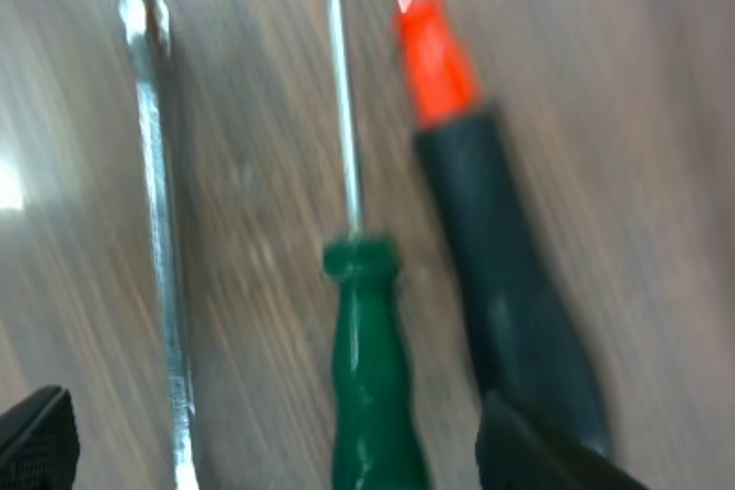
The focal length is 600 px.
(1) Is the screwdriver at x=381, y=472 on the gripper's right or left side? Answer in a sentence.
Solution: The lateral correction needed for the screwdriver at x=381, y=472 is to the right.
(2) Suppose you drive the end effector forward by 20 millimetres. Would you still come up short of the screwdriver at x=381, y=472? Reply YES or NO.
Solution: NO.
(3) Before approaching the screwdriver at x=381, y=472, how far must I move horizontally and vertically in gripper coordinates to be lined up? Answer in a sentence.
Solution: The alignment correction needed for the screwdriver at x=381, y=472 in gripper coordinates is 19 millimetres right and 21 millimetres down.
